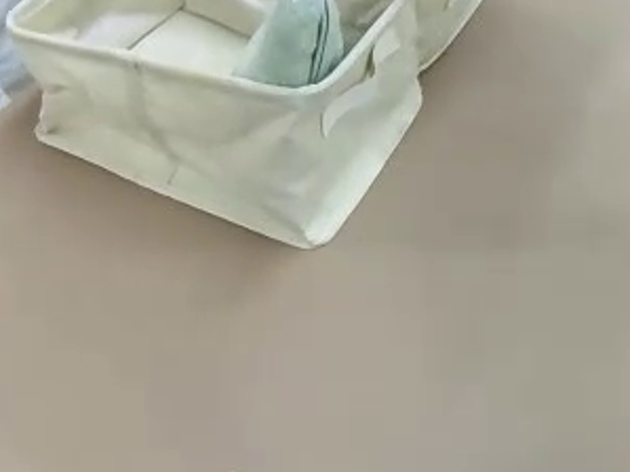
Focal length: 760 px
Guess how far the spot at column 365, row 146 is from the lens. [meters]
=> Around 0.593 meters
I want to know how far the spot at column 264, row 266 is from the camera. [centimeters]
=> Around 54.8 centimeters
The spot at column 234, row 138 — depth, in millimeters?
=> Around 511 millimeters
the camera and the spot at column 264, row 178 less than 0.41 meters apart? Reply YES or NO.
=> NO
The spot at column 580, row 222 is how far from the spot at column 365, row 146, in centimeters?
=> Around 18.3 centimeters
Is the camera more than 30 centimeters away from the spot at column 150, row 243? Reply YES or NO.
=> YES
